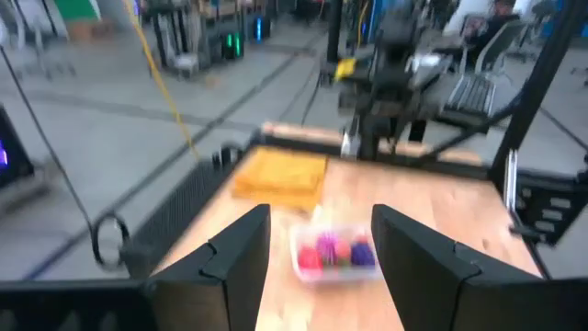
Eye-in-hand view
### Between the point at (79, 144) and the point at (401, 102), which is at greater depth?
the point at (79, 144)

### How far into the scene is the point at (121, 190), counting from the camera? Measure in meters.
2.168 metres

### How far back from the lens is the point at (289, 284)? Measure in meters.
0.554 metres

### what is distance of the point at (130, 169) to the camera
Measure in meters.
2.403 metres

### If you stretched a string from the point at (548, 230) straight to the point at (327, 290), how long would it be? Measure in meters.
0.747 metres

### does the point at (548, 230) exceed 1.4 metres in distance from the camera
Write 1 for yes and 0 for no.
0

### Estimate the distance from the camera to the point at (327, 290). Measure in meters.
0.545 metres

